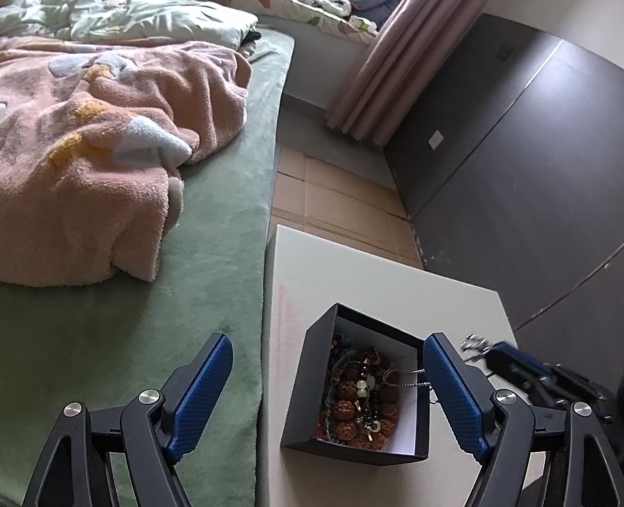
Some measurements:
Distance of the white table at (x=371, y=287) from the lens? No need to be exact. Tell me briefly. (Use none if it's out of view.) 358 millimeters.
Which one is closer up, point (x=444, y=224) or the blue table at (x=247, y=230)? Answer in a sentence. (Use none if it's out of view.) none
